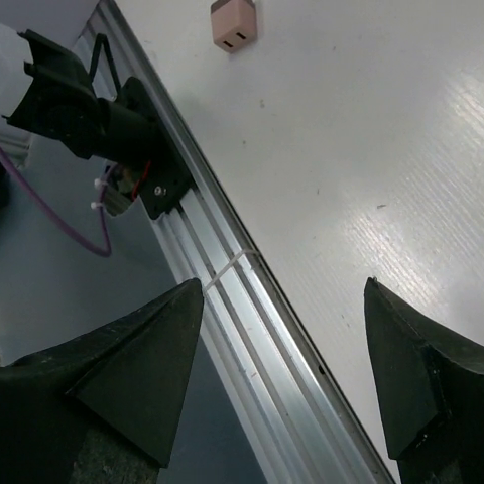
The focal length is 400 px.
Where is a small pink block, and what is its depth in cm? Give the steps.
Location: (239, 24)
Edge pixels: (212, 26), (256, 26)
Span in pixels = 256 − 212 = 44 px
Real span ≈ 4.5 cm
Depth = focal length × real span / span in pixels = 400 × 4.5 / 44 = 40.9 cm
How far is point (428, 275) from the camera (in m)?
0.270
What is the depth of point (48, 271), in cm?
58.2
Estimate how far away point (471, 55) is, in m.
0.272
